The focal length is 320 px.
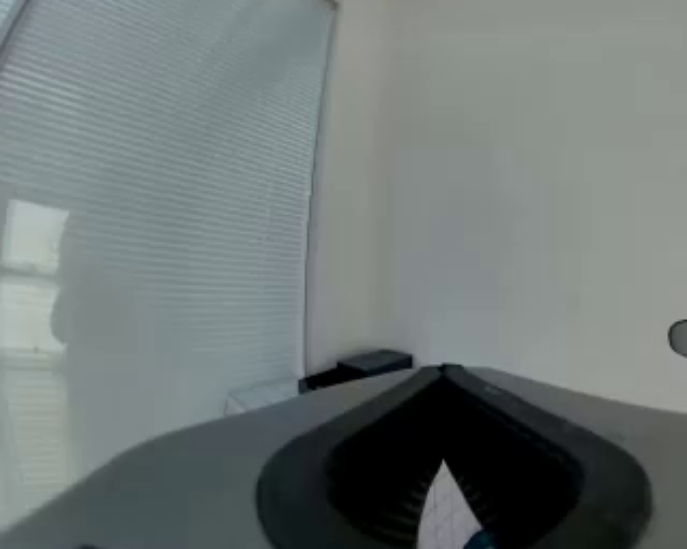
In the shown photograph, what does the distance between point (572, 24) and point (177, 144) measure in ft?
4.404

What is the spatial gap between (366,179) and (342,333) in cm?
64.9

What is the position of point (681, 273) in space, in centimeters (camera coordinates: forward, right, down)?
(54.6, 84.1, 3.9)

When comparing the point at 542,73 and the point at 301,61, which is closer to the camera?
the point at 542,73

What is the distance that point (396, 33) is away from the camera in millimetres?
1301

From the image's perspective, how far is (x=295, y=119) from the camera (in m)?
1.150

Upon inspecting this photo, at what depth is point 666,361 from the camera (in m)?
0.580

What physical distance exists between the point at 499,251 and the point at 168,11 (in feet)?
4.306

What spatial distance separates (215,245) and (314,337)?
467 millimetres

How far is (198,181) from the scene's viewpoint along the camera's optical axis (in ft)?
3.148

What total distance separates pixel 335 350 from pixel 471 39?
135.0 centimetres

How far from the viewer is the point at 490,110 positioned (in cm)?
95.2

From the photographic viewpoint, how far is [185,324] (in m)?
0.960

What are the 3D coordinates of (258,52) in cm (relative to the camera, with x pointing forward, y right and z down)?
(102.0, -34.6, -77.4)

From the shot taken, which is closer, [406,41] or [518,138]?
[518,138]

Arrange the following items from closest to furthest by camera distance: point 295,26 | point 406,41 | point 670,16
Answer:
point 670,16, point 295,26, point 406,41

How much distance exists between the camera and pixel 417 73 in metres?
1.201

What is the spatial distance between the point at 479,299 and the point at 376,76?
1.151 metres

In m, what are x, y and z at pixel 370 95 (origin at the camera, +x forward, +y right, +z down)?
(1.353, 0.093, -0.822)

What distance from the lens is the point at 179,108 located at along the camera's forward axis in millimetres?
888

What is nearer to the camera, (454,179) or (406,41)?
(454,179)

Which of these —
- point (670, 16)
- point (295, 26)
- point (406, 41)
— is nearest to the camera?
point (670, 16)

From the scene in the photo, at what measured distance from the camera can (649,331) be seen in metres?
0.616
